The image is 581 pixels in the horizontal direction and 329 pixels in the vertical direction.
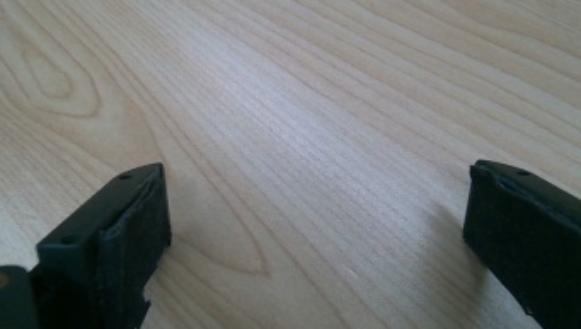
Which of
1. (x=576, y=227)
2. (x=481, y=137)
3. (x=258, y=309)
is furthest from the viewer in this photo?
(x=481, y=137)

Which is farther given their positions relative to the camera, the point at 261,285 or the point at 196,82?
the point at 196,82

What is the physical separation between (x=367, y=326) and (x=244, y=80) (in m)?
0.085

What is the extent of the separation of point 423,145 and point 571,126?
0.164 feet

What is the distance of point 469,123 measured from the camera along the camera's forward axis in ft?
0.396

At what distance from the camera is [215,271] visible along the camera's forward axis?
0.321 feet

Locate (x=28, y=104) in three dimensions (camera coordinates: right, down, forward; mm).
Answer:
(-88, -20, 121)

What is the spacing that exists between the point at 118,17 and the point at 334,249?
120 millimetres

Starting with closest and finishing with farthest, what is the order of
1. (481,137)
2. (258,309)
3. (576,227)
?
(576,227), (258,309), (481,137)

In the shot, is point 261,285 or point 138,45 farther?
point 138,45

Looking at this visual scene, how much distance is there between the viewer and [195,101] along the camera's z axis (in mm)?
123

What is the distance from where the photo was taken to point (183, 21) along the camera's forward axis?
14.1 centimetres

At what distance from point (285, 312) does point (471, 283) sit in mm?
49

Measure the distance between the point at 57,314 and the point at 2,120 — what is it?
97 millimetres

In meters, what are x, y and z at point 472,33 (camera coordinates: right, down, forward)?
(0.069, -0.050, 0.139)

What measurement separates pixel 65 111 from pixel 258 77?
0.065 meters

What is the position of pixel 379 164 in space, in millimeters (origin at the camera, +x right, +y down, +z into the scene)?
(27, 0, 113)

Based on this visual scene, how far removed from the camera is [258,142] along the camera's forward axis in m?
0.116

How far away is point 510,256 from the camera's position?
7.7cm

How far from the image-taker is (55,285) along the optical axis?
52 millimetres

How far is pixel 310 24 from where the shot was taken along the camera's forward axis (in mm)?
140

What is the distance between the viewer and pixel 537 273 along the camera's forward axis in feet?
0.228

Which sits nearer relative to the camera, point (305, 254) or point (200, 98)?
point (305, 254)
